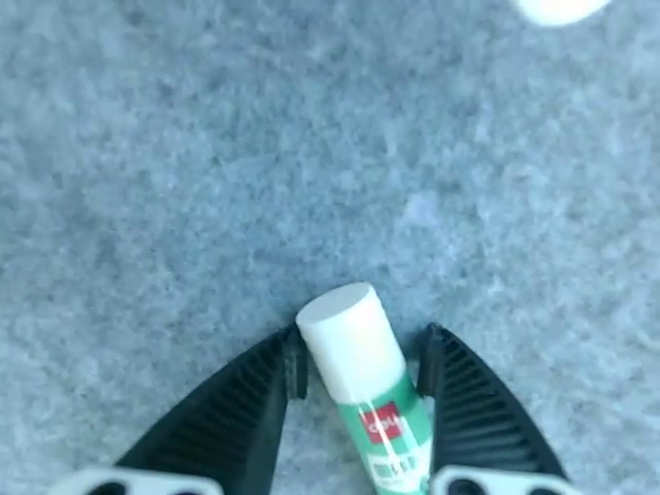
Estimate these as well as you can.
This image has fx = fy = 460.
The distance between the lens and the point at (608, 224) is eleven centimetres.
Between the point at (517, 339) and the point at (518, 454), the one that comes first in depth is the point at (518, 454).
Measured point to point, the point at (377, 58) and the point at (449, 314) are six centimetres apart.
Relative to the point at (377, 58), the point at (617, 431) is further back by two centimetres.
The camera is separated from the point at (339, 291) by eleven centimetres.
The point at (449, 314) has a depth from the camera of twelve centimetres.
